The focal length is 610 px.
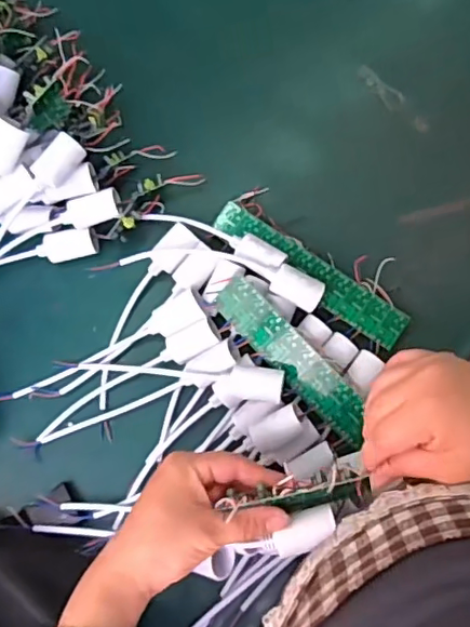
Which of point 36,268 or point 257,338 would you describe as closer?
point 257,338

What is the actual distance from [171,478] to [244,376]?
12.8cm

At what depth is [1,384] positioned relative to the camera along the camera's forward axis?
1.881ft

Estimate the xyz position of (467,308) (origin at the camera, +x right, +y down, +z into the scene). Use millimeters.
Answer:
(221, -5, 559)

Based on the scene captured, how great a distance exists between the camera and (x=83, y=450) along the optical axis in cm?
56.5

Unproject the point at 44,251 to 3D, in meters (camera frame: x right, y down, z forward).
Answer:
(-0.175, -0.059, 0.587)

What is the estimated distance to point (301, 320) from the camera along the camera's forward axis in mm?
548

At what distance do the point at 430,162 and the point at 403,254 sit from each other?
10.1 cm

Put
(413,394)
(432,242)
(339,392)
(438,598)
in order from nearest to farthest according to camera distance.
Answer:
(438,598) → (413,394) → (339,392) → (432,242)

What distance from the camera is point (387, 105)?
61.3 centimetres

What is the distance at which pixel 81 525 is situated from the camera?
1.780 feet

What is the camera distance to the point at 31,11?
64.7 centimetres

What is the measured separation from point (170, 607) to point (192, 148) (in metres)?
0.419

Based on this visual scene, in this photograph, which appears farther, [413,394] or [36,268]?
[36,268]

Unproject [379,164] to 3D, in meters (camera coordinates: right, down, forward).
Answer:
(0.148, -0.152, 0.604)

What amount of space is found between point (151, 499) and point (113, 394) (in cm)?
17.8

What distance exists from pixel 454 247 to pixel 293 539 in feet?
1.036

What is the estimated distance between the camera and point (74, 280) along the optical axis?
595 mm

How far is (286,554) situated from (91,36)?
585 millimetres

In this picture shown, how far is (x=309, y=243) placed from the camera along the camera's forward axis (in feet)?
1.922

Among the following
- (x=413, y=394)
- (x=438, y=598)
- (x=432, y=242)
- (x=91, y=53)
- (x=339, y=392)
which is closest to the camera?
(x=438, y=598)

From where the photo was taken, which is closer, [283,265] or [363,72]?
[283,265]

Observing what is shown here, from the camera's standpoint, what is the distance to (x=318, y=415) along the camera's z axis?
0.526 m
